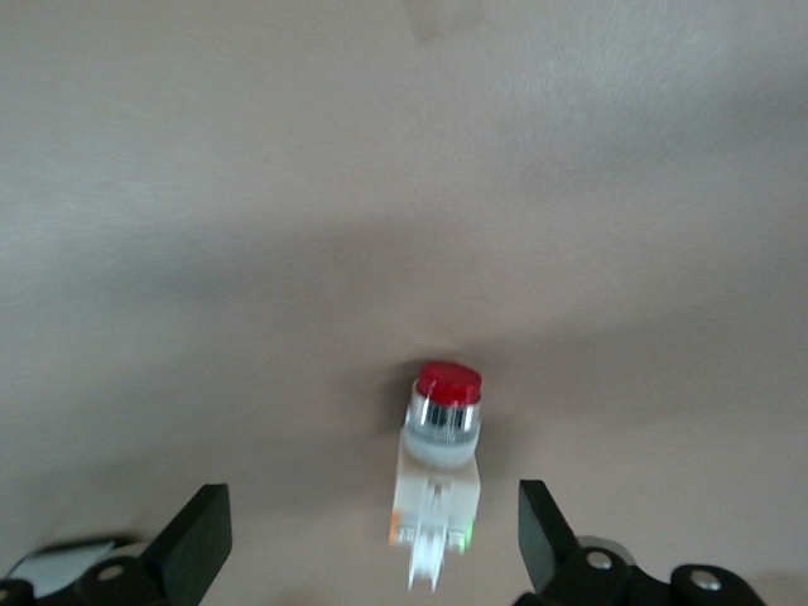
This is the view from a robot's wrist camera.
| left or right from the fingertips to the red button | right |
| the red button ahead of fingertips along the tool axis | 0.6 inches |
